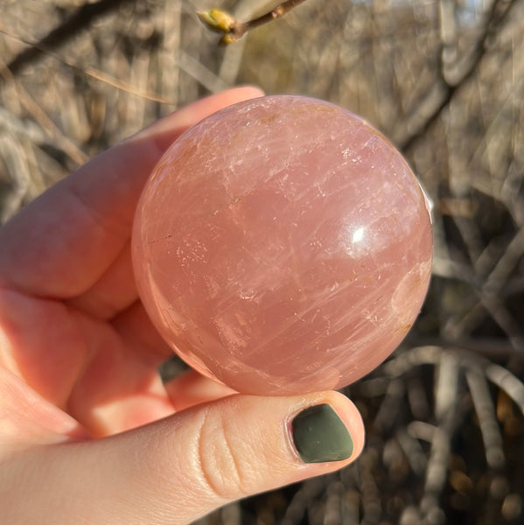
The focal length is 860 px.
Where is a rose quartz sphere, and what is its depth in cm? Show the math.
Pixel: (282, 248)
Endpoints: (153, 171), (413, 321)
Span in pixels = sqrt((413 - 153)**2 + (321 - 171)**2) = 300 px
Physical span ~ 6.3 cm
Depth = focal length * physical span / span in pixels = 860 * 6.3 / 300 = 18.1 cm
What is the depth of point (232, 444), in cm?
18.9
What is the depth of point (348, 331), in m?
0.183
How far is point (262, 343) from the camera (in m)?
0.180
